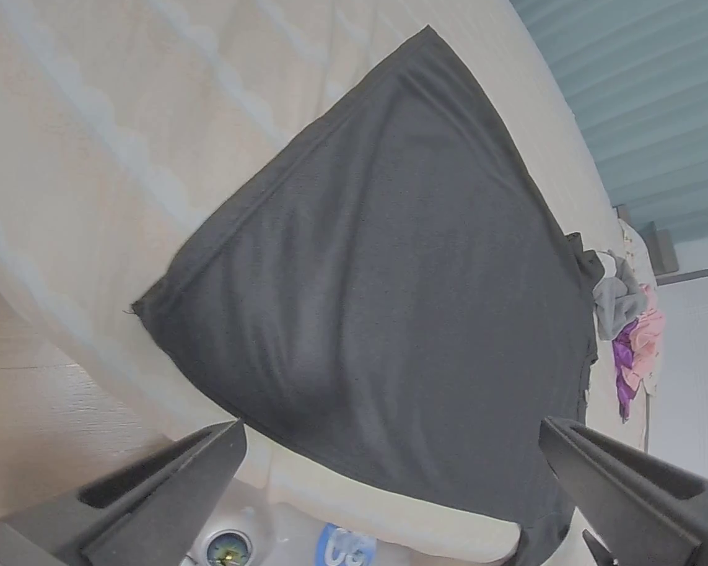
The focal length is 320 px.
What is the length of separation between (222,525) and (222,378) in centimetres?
24.7

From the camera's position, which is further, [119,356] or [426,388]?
[426,388]

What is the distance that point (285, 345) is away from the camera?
0.17 meters

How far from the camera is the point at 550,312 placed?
0.40 meters

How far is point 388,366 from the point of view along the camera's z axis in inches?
8.13

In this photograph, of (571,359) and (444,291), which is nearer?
(444,291)

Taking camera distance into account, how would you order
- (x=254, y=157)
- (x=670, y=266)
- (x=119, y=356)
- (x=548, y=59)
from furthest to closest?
1. (x=670, y=266)
2. (x=548, y=59)
3. (x=254, y=157)
4. (x=119, y=356)

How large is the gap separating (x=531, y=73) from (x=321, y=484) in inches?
38.71

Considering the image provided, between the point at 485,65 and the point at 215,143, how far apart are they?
0.50m

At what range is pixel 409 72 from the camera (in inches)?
10.99

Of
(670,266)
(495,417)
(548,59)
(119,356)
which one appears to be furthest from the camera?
(670,266)

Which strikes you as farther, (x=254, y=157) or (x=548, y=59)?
(x=548, y=59)

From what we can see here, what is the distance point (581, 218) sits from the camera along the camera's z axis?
655 millimetres

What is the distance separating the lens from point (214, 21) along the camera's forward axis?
0.541ft

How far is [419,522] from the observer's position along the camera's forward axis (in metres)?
0.22

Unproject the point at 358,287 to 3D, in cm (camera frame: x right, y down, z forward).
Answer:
(0.3, 0.3, 20.3)

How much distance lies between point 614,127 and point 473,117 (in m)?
1.51

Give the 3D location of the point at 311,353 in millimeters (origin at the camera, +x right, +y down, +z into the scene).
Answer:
(-24, 38, 174)

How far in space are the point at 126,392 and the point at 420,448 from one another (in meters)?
0.19

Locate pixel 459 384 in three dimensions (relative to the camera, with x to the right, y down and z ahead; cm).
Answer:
(8.5, 8.4, 24.9)

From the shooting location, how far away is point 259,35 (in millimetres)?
186

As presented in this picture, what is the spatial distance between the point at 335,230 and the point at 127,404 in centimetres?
15.3

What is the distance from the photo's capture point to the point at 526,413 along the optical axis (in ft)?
1.03
